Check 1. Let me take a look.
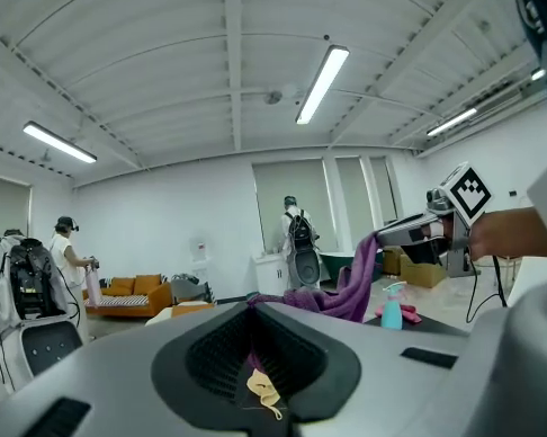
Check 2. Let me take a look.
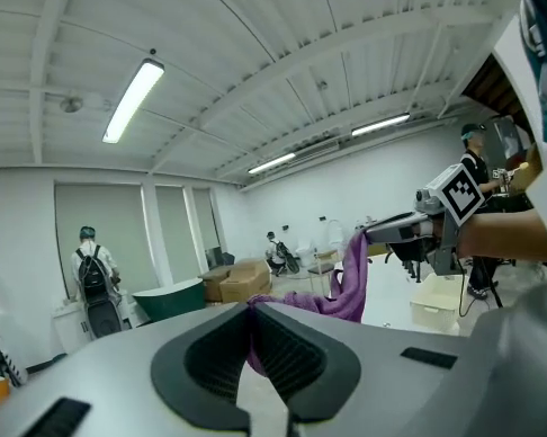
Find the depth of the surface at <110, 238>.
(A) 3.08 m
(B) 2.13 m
B
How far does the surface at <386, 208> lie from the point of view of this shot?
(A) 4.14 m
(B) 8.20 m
A
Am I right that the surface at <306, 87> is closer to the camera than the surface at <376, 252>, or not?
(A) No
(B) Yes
B
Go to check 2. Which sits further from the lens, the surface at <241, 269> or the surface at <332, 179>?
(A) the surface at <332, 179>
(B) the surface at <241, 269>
A
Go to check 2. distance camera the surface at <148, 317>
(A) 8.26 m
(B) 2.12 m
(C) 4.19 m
B
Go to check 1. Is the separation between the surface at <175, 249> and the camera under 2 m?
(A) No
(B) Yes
A
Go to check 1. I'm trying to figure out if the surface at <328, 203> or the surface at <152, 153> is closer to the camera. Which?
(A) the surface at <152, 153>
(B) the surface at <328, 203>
A
